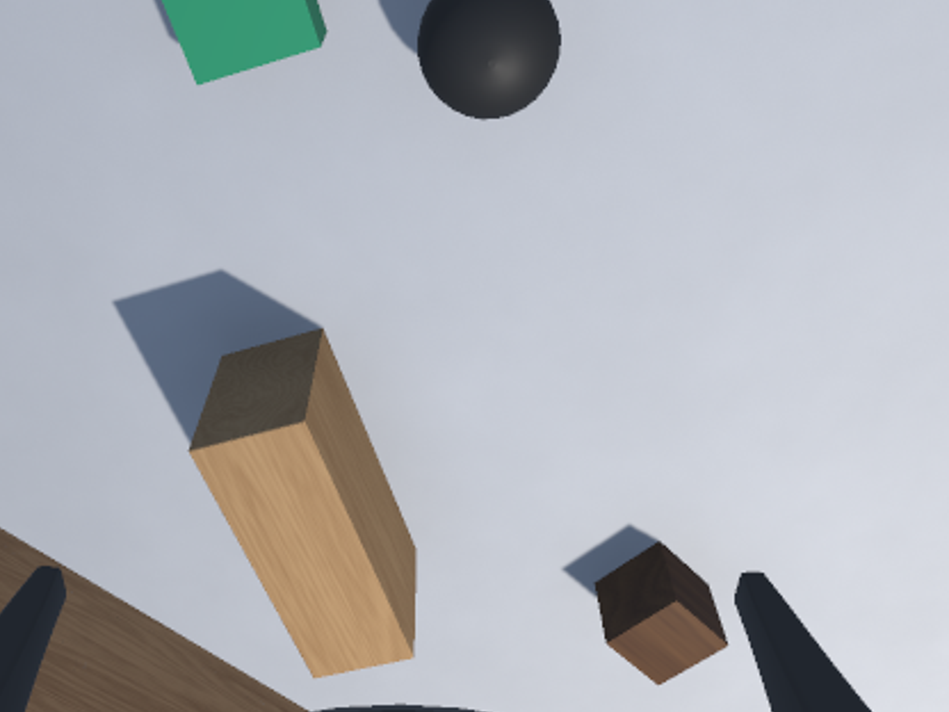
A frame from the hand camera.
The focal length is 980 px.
**What is the current distance between the fingertips and pixel 87,213? A rough figure will do. Tell me briefly.**
Around 0.23 meters, I'd say.

**Is the block at 242,33 or the ball at 489,53 nearer my end effector? Answer in a sentence.**
The answer is the ball.

**whats the distance gripper tips -> the block at 660,615
A rough figure will do. Tell me briefly.**
0.25 meters in a straight line.

